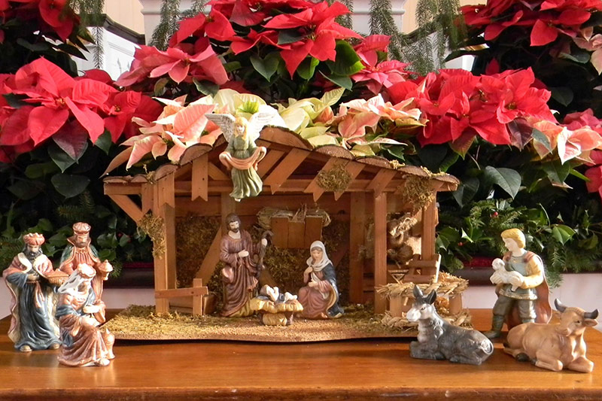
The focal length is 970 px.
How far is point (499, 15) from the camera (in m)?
1.635
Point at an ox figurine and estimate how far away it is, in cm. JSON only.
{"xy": [554, 341], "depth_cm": 126.1}
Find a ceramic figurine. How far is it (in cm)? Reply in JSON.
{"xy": [518, 286], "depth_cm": 133.6}
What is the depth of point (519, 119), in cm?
151.5
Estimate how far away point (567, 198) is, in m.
1.628
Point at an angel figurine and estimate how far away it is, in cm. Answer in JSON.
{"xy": [243, 150], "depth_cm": 135.1}
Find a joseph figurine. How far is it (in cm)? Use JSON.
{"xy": [238, 268], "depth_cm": 146.3}
